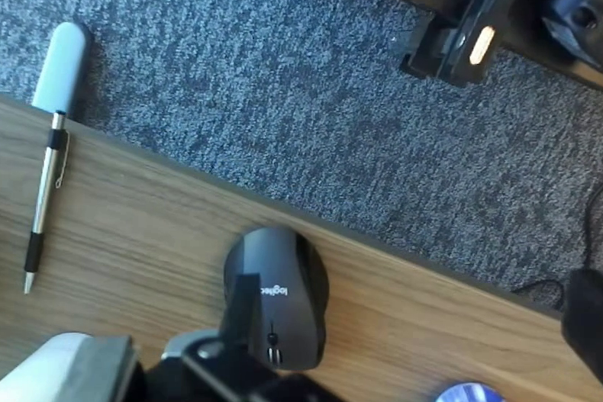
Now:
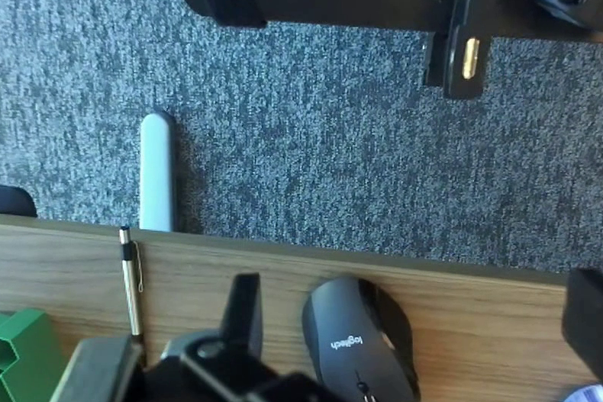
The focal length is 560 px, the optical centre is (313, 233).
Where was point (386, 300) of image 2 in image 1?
[317, 261]
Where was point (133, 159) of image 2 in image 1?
[34, 65]
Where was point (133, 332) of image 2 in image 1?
[35, 230]
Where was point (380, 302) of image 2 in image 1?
[311, 262]
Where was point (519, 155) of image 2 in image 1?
[418, 177]
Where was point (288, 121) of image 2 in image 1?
[214, 78]
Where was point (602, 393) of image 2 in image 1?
[480, 391]
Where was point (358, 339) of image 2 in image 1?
[283, 290]
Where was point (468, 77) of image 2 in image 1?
[474, 65]
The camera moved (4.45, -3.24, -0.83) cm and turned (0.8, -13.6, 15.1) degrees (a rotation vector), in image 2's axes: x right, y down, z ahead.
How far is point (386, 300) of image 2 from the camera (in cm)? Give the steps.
Same point in image 1: (317, 261)
Lens distortion: small
With the camera's turn undone = (317, 261) rotated by (-0.8, 13.6, -15.1) degrees = (460, 250)
Shift in x = 460 - 386 = 74 px
Pixels from centre = 460 - 313 = 147 px
Depth = (focal length * move right - pixels from centre * move ahead) / shift = (560 * 4.45 - 147 * (-0.83)) / 74 = (2492 - (-122.01)) / 74 = 2614.01 / 74 = 35.3 cm
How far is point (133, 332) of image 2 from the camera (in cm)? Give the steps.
Same point in image 1: (35, 230)
Lens distortion: small
With the camera's turn undone = (35, 230) rotated by (-0.8, 13.6, -15.1) degrees = (193, 288)
Shift in x = 193 - 133 = 60 px
Pixels from centre = 193 - 313 = -120 px
Depth = (focal length * move right - pixels from centre * move ahead) / shift = (560 * 4.45 - (-120) * (-0.83)) / 60 = (2492 - 99.6) / 60 = 2392.4 / 60 = 39.9 cm
